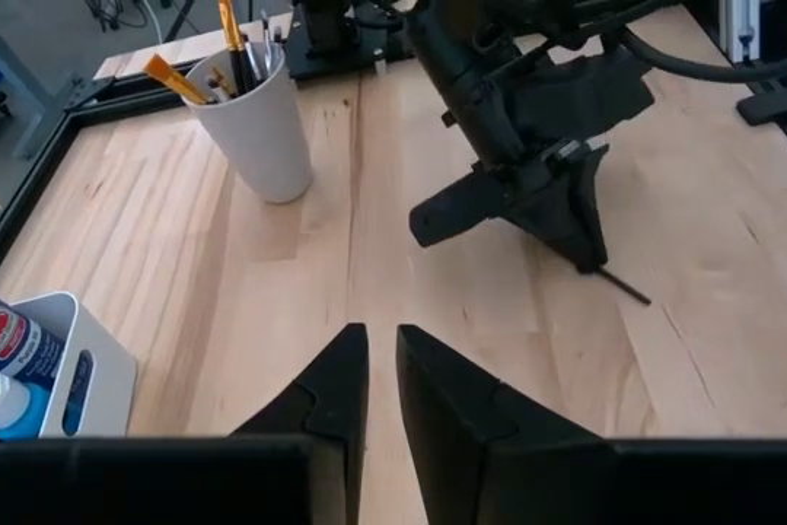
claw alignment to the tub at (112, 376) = 6.8 inches left / 5.2 inches down
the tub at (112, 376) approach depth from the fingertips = 7.5 inches
